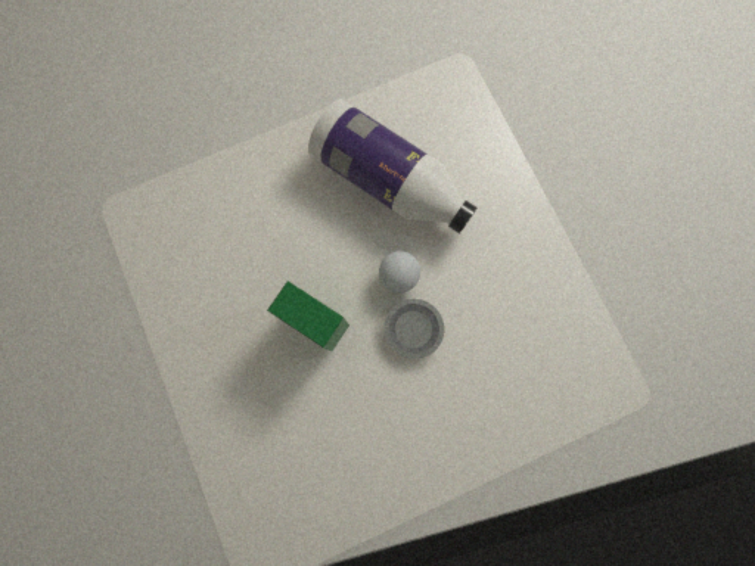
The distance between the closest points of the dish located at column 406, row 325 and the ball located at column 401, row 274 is 0.7 centimetres.
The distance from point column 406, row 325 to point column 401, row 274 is 5.6 centimetres.
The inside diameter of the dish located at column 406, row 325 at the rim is 4.7 centimetres.
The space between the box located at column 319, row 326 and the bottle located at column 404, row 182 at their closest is 11.3 centimetres.
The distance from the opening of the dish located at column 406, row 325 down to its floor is 0.9 centimetres.
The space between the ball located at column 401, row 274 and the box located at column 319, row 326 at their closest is 4.9 centimetres.
